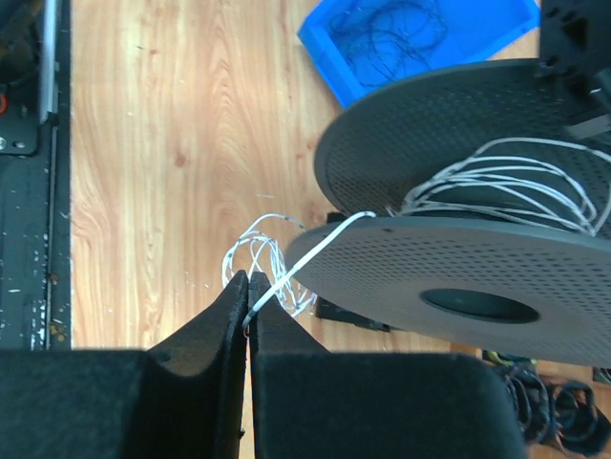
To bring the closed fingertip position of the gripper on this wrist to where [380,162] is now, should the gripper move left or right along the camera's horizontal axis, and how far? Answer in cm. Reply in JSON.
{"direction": "right", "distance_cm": 5.6}

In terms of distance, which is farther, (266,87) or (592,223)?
(266,87)

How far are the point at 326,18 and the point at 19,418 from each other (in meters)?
0.510

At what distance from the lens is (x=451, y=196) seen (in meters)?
0.195

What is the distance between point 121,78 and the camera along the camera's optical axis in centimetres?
44.2

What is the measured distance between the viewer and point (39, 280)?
0.392 meters

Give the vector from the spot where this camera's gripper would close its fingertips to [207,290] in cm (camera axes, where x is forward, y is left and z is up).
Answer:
(30.0, 9.0, -4.9)

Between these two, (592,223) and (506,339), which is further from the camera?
(506,339)

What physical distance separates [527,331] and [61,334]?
405 millimetres

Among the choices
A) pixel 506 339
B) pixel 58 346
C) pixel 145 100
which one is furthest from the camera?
pixel 145 100

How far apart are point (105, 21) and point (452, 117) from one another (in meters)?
0.441

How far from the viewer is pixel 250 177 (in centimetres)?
47.9

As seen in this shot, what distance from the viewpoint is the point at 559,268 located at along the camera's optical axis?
138 millimetres

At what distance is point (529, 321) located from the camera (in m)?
0.193

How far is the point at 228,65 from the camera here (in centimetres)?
48.6

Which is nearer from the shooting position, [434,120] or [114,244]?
[434,120]

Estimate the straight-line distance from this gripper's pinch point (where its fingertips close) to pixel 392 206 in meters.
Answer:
0.117

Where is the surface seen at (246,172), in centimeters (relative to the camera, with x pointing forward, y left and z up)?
(47.9, 7.0, 6.7)

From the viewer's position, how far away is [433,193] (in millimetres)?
200

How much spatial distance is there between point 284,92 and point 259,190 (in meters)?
0.130

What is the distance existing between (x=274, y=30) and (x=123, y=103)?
8.28 inches

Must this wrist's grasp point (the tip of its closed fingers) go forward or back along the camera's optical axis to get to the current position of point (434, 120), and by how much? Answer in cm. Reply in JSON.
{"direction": "forward", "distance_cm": 2.3}

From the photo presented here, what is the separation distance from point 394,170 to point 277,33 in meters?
0.382

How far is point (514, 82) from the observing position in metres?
0.142

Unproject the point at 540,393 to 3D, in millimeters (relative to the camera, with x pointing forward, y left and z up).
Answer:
(502, -272, -190)

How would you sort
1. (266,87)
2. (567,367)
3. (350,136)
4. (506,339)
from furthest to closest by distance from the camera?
(567,367), (266,87), (506,339), (350,136)

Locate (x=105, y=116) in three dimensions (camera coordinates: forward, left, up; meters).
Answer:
(0.432, 0.220, 0.125)
